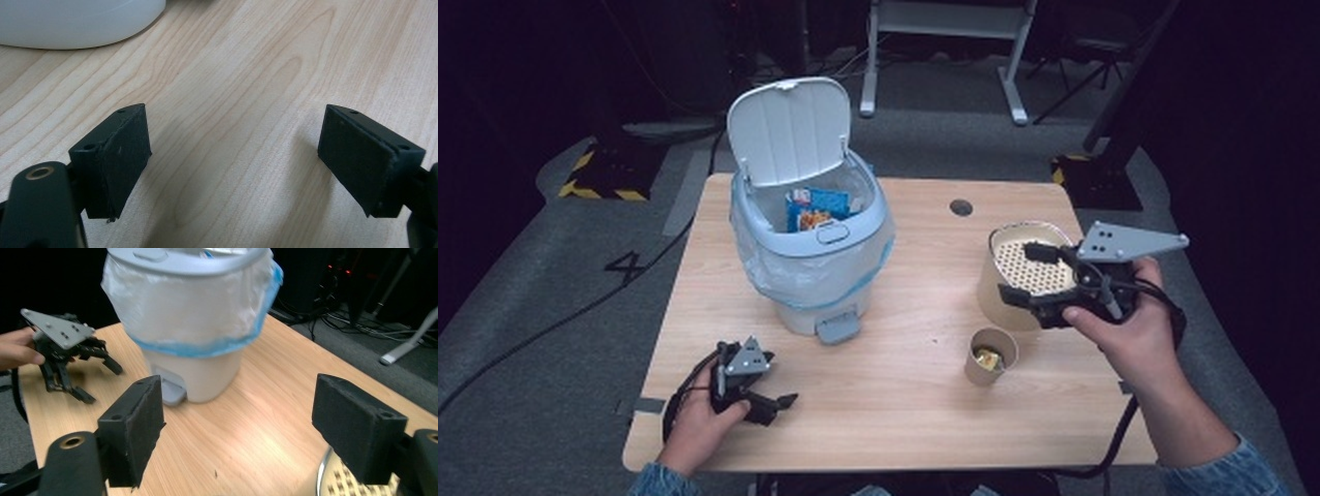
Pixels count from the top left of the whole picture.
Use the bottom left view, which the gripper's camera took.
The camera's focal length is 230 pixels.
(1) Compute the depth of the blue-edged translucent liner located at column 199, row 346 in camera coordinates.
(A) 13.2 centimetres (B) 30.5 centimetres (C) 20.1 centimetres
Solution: (B)
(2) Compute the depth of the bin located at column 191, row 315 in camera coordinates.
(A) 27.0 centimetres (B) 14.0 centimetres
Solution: (A)
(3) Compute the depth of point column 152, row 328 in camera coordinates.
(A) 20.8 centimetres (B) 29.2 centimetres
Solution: (B)
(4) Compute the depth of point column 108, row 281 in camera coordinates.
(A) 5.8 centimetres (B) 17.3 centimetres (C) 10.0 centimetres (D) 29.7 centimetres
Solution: (D)
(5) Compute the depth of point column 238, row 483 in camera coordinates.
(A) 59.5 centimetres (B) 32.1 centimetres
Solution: (B)
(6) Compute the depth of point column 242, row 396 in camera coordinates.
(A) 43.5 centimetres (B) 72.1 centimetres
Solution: (A)
